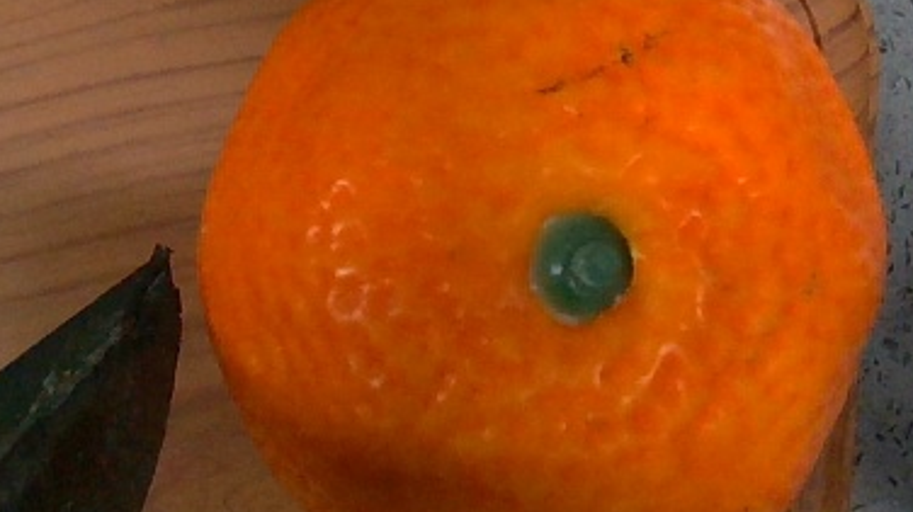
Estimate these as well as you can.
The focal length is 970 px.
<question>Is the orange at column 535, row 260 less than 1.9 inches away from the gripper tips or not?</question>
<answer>Yes.</answer>
